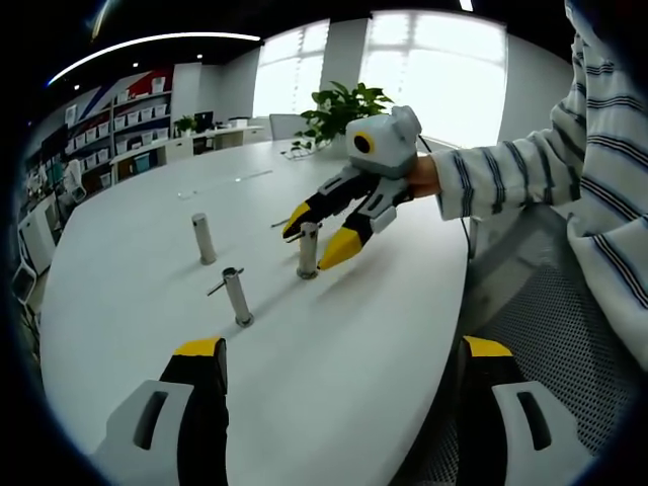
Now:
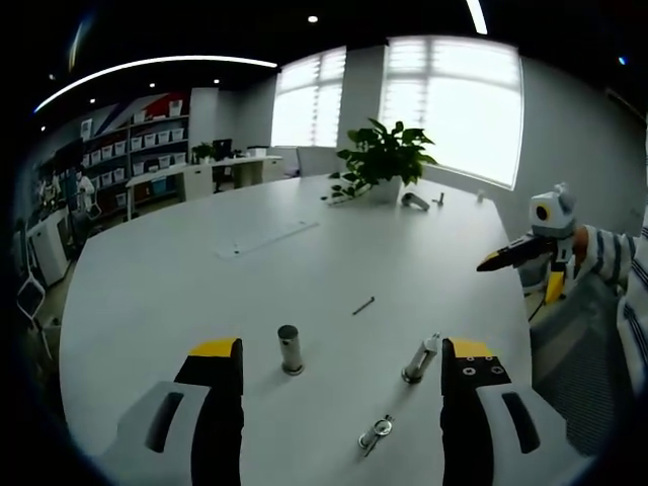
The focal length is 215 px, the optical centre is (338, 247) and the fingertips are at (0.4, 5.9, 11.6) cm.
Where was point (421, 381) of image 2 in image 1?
[316, 277]
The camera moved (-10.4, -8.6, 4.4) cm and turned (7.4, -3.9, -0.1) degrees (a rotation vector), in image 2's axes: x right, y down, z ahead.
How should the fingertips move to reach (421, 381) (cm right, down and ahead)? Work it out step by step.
Match in image 1: (316, 277)
Lens distortion: too large to triangulate
Depth ~ 20.2 cm
Right of the camera ~ 9.7 cm
Down from the camera ~ 15.6 cm
Offset = (right, down, depth) - fingertips = (9.7, 15.6, 20.2) - (0.4, 5.9, 11.6) = (9.3, 9.7, 8.6) cm
Between the fingers? no
